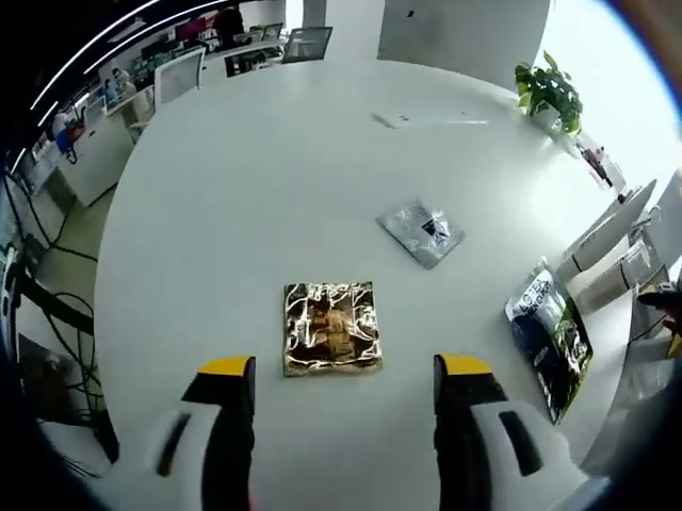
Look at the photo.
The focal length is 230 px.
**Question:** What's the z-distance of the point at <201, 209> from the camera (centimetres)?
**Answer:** The depth is 19.1 cm.

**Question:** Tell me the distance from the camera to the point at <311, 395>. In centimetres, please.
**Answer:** About 12.0 cm from the camera.

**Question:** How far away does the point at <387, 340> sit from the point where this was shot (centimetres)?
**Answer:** I'd estimate 14.1 cm.

